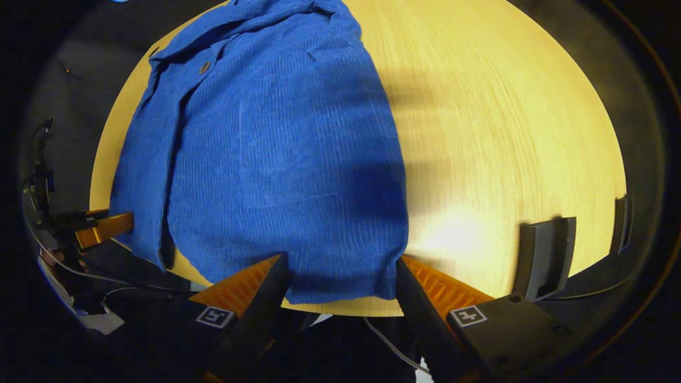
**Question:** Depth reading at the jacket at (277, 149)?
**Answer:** Roughly 16.2 centimeters.

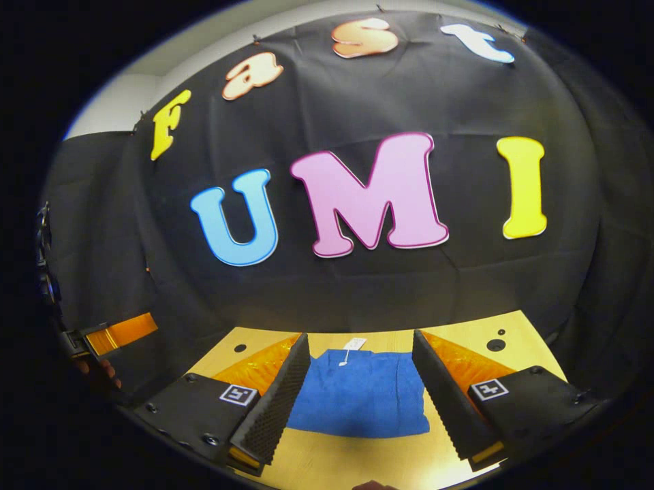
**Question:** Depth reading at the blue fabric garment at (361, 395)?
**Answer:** Roughly 38.5 centimeters.

